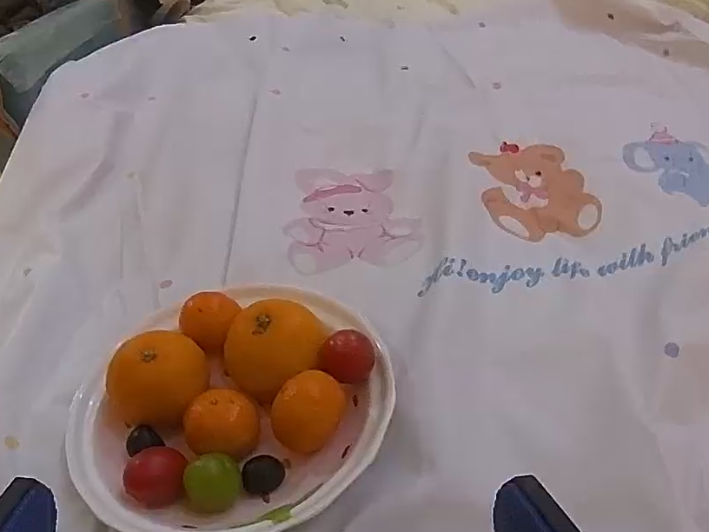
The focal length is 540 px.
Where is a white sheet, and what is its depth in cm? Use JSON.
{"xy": [606, 376], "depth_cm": 26.3}
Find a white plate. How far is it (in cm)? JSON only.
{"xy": [95, 443], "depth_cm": 31.1}
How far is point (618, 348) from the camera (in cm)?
27.3
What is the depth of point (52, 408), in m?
0.341
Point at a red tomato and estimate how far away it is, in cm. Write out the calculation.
Position in the image: (350, 357)
Endpoints: (324, 340), (371, 370)
Span in the image = √((371 - 324)² + (370 - 340)²) = 56 px
Actual span ≈ 3.1 cm
Distance = focal length · actual span / span in the image = 540 · 3.1 / 56 = 29.9 cm
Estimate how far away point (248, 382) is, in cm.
30.9
